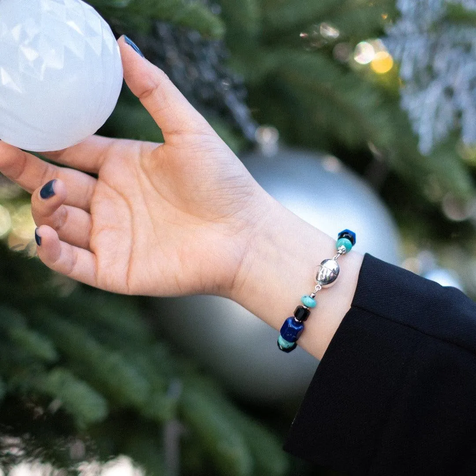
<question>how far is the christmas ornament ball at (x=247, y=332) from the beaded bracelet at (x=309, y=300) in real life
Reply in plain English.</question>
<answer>Looks like 6.5 cm.</answer>
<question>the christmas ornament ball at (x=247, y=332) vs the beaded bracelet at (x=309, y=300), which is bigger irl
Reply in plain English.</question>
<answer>Going with the christmas ornament ball.</answer>
